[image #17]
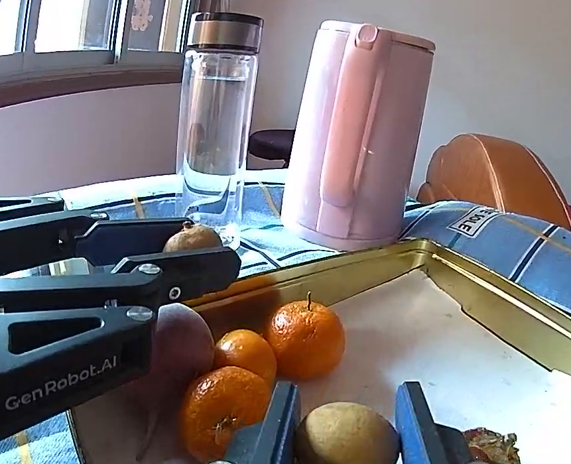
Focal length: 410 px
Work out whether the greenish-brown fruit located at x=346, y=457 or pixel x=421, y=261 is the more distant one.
Pixel x=421, y=261

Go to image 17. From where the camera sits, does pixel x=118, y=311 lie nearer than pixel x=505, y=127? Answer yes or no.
Yes

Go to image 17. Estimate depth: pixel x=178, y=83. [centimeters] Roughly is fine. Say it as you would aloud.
One hundred seventy-two centimetres

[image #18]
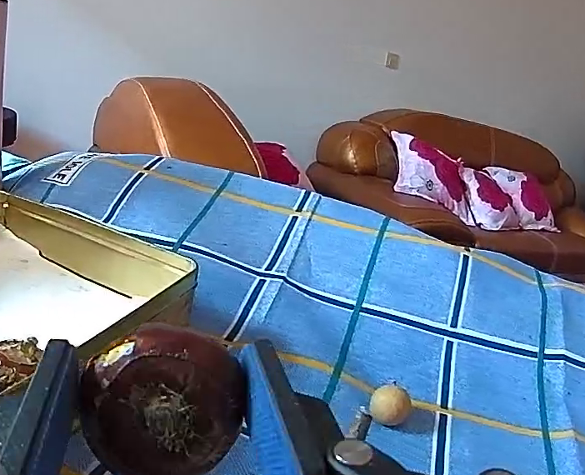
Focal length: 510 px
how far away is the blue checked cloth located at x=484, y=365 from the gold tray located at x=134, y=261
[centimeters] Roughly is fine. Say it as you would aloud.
Twenty-six centimetres

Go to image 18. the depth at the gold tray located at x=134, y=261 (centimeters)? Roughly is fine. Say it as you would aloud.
Thirty-four centimetres

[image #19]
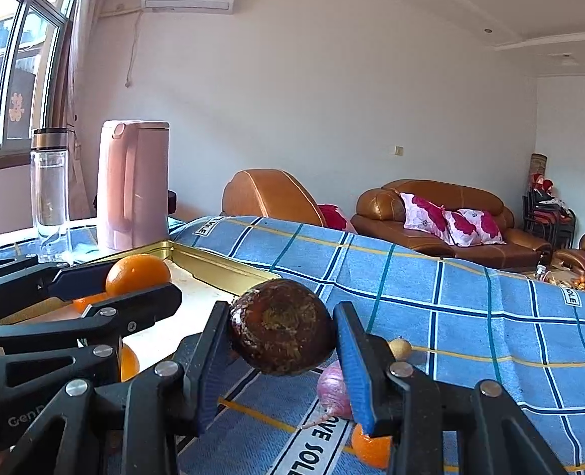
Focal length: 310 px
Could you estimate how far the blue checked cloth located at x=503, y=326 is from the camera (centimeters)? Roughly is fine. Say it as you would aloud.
Thirty-one centimetres

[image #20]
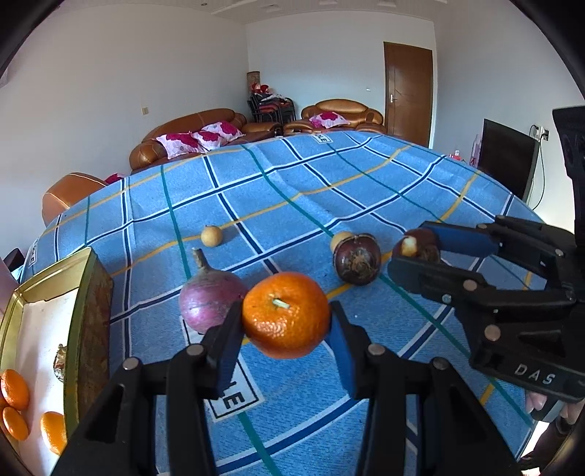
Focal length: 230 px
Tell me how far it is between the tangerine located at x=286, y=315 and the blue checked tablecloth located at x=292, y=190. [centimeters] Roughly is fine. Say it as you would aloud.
Twenty-five centimetres

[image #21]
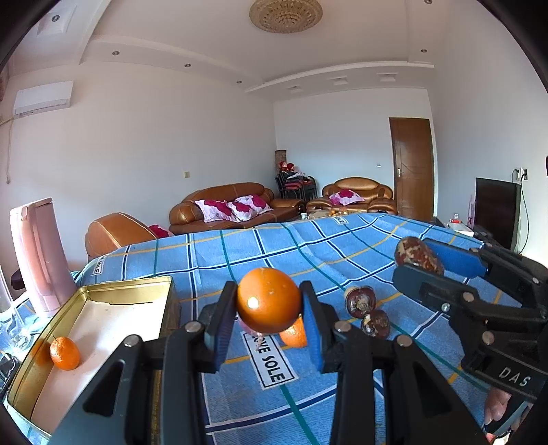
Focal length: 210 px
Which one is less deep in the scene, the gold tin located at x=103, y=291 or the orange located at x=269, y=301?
The orange

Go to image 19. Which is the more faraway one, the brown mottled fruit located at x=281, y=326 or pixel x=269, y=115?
Pixel x=269, y=115

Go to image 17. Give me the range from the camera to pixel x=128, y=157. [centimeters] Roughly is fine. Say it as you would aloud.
One hundred fifty-seven centimetres

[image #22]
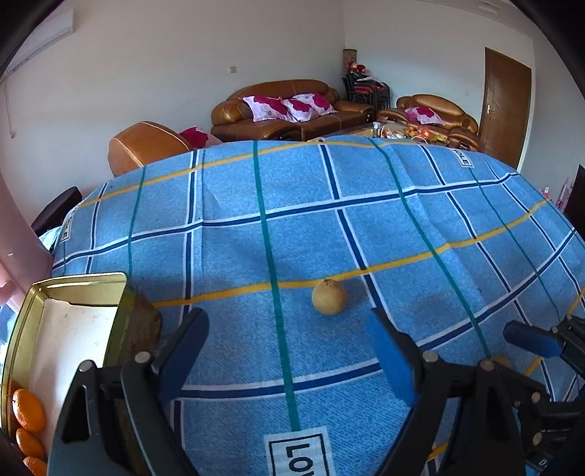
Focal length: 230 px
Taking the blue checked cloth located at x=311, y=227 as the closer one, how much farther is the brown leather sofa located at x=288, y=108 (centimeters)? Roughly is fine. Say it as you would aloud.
One hundred seventy-nine centimetres

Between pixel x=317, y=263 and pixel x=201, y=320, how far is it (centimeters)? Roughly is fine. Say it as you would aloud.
Eleven centimetres

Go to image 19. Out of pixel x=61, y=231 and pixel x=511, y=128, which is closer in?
Pixel x=61, y=231

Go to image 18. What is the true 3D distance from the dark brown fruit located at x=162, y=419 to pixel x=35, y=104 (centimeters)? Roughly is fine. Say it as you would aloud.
Two hundred fifty-one centimetres

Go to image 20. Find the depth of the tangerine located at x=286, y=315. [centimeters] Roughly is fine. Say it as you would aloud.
Nine centimetres

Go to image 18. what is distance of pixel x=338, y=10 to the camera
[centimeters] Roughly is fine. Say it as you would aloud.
Two hundred sixty-two centimetres

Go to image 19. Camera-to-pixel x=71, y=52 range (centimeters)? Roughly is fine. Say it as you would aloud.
One hundred forty-eight centimetres

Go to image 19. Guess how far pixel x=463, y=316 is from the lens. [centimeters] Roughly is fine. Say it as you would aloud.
Thirty-four centimetres

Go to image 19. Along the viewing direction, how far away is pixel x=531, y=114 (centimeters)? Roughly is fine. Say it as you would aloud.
Three hundred ten centimetres

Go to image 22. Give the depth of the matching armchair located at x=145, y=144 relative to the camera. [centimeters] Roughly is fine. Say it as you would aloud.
Eighty-seven centimetres

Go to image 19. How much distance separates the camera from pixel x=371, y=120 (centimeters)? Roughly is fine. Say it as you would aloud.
Two hundred sixty-five centimetres

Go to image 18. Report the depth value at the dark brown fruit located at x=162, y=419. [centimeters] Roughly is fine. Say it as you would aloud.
Ten centimetres

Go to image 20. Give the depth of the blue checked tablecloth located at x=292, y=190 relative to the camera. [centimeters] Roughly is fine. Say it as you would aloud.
Thirty-two centimetres

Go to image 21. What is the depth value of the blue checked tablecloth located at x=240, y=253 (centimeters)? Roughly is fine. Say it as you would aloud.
Forty-three centimetres

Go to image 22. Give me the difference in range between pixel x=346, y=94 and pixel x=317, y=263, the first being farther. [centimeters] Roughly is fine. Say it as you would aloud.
Two hundred ninety-one centimetres

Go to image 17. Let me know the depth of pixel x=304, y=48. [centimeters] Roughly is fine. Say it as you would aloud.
Two hundred thirty-one centimetres

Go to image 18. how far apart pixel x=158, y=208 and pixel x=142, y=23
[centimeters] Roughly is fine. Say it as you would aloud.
Two hundred seventeen centimetres

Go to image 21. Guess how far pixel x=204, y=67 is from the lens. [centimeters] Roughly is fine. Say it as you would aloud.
Two hundred thirty-six centimetres

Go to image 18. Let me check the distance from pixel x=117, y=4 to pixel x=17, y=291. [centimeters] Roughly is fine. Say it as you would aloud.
Two hundred twenty-nine centimetres

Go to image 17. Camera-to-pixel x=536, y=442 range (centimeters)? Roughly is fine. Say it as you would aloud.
Seventeen centimetres

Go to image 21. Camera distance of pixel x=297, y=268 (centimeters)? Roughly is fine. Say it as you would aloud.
Forty centimetres

